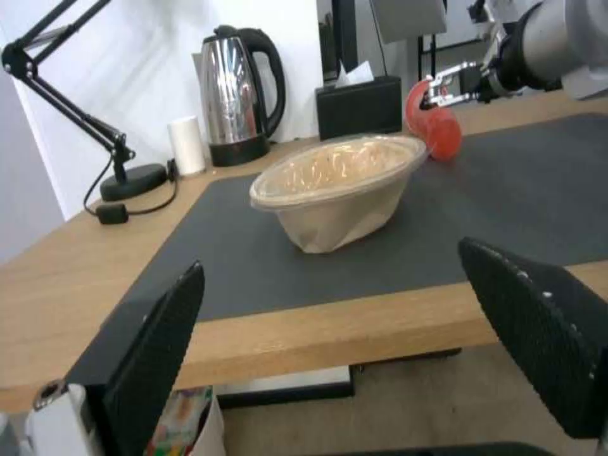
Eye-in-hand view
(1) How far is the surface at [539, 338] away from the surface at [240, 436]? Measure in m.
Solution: 1.167 m
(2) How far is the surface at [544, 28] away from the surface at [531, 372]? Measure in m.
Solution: 0.335 m
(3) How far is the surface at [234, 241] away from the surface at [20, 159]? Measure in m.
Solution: 0.851 m
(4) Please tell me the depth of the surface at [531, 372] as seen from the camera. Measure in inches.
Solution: 3.3 in
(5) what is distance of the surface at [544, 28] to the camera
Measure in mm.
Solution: 302 mm
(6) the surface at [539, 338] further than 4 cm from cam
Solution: Yes
